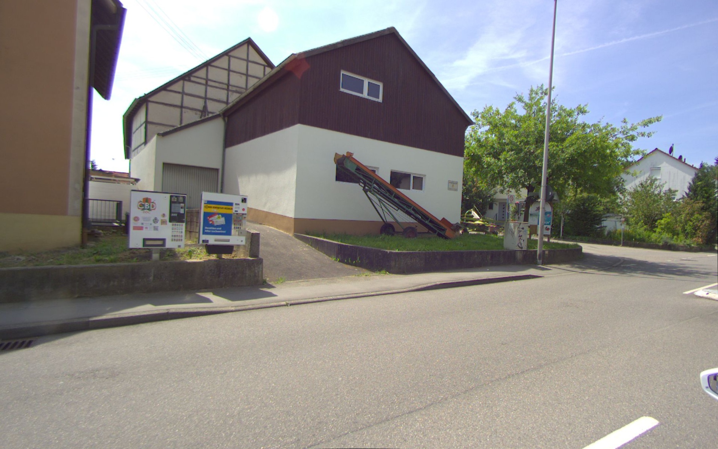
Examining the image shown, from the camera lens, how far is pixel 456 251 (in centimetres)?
1185

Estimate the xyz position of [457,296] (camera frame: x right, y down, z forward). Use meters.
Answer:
(2.03, 1.41, 7.83)

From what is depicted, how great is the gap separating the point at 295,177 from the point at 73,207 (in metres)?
6.20

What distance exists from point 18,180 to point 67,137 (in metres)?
1.38

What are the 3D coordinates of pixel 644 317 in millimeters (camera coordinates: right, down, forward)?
(4783, 1472, 6228)

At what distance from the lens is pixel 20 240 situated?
27.5 feet

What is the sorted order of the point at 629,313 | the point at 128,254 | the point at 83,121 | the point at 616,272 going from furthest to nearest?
the point at 616,272 → the point at 83,121 → the point at 128,254 → the point at 629,313

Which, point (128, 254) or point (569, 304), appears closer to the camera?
point (569, 304)

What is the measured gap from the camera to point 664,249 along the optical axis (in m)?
25.3

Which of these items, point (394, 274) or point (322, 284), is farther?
point (394, 274)

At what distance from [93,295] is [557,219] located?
34.6 meters

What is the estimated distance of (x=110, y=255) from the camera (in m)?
7.29

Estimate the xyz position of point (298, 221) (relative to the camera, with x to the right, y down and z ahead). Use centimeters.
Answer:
(-221, -18, 1292)

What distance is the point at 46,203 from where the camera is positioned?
8638mm

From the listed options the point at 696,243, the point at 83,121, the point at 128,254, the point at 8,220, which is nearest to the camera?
the point at 128,254

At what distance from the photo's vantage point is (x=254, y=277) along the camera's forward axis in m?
8.10

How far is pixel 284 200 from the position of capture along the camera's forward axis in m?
13.2

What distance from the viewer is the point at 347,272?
31.7ft

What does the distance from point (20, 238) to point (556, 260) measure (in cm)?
1711

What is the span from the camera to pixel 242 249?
836cm

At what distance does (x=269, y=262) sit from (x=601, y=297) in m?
7.83

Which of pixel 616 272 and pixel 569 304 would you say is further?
pixel 616 272

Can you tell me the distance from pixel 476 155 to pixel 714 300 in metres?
12.2
